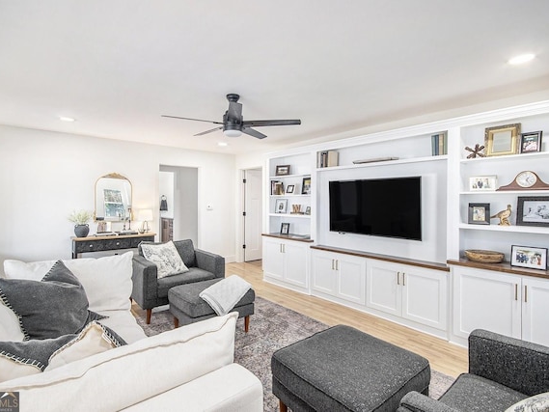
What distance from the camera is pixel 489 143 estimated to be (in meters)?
3.00

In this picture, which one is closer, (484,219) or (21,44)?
(21,44)

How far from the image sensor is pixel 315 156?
14.9 ft

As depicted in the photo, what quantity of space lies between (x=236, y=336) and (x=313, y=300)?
150 cm

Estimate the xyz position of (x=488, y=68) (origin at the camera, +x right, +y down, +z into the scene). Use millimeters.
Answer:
(1747, -1127, 2457)

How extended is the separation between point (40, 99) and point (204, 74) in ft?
6.67

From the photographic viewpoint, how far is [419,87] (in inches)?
112

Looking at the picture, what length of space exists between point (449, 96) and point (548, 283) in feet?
6.31

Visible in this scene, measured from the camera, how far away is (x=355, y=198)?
405cm

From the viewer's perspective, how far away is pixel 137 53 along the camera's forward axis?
217 cm

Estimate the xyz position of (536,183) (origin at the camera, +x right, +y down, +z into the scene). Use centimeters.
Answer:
(241, -20, 277)

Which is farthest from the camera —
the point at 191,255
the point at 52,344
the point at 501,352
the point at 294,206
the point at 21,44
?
the point at 294,206

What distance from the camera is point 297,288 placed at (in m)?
4.66

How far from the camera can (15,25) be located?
1819 millimetres

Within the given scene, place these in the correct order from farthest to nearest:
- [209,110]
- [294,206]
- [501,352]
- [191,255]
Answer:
[294,206], [191,255], [209,110], [501,352]

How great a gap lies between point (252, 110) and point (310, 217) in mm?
1949

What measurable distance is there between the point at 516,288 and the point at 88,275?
362 cm

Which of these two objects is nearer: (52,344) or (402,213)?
(52,344)

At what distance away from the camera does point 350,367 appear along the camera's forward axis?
1.66 meters

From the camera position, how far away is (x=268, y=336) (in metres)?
3.03

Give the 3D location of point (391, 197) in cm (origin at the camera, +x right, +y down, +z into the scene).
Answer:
(144, -11, 370)

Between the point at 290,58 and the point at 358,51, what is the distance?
0.50 meters

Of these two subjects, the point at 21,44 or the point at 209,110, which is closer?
the point at 21,44
